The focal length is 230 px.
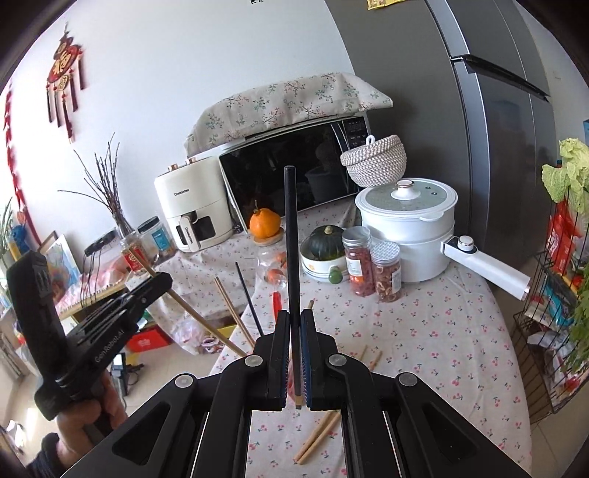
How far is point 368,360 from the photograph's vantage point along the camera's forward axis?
35.4cm

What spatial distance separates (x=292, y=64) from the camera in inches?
27.11

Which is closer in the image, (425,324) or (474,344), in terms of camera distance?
(474,344)

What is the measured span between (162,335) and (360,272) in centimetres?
96.9

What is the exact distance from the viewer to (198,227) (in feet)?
2.239

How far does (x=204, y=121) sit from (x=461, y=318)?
73.6 cm

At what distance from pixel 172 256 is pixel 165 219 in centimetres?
16.8

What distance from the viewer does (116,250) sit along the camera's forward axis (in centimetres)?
86.3

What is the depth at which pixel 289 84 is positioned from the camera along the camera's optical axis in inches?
18.60

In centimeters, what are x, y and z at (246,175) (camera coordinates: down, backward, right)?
(-23.3, -59.2, -13.8)

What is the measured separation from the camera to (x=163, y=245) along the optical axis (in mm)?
710

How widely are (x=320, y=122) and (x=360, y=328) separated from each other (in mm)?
543

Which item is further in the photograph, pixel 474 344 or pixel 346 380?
pixel 474 344

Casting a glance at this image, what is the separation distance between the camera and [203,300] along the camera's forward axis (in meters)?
0.768

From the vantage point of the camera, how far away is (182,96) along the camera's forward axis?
66.1 centimetres

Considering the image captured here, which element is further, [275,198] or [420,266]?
[275,198]

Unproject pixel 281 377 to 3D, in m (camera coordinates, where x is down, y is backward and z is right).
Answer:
(0.043, -0.073, -0.005)

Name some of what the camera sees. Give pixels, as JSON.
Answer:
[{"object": "black chopstick", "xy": [291, 235]}]
